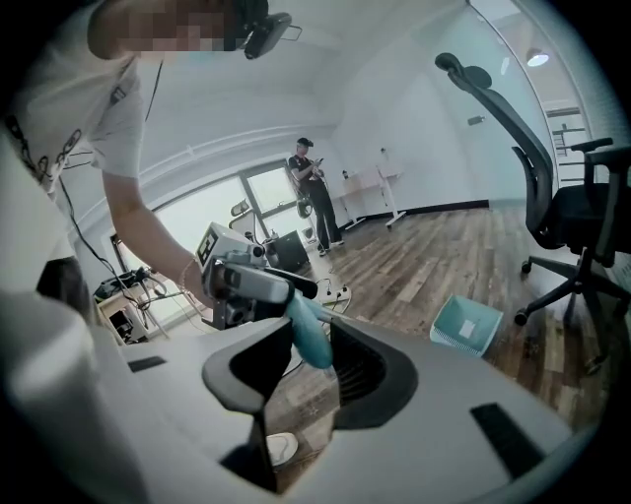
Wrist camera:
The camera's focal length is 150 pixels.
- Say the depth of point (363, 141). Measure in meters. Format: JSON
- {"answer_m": 2.20}
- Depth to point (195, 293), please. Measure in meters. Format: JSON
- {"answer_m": 0.21}
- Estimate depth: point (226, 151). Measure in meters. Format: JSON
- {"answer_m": 1.90}
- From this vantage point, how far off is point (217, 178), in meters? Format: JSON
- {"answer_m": 2.18}
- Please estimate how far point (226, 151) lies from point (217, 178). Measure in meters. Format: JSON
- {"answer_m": 0.52}
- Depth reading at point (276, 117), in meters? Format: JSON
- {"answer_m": 2.16}
